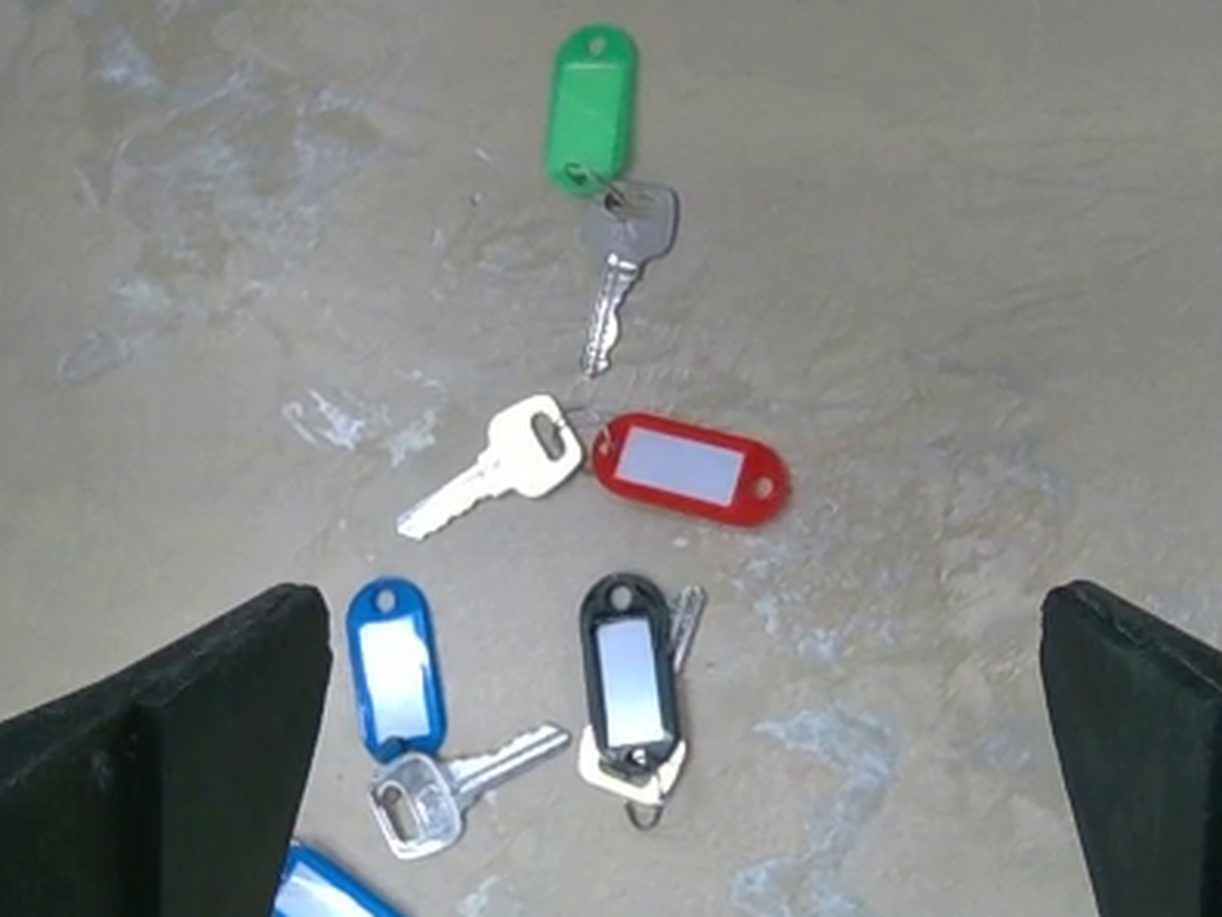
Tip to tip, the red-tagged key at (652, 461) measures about 49 millimetres.
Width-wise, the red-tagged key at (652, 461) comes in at 21 millimetres.
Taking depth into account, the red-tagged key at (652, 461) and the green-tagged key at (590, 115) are 96 millimetres apart.
